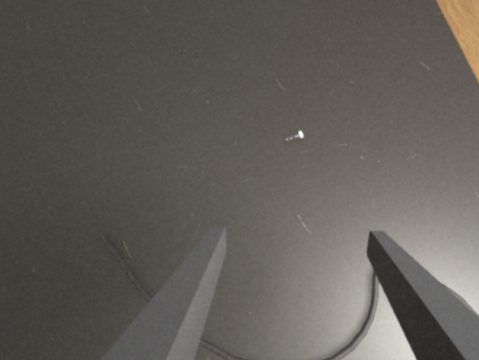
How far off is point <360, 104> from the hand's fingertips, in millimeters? 226 millimeters.
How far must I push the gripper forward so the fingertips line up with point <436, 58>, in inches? That'd be 9.5 inches.
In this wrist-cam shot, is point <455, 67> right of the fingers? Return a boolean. True
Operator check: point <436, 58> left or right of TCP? That's right.
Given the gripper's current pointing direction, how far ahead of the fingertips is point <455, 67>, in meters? Still 0.232 meters.
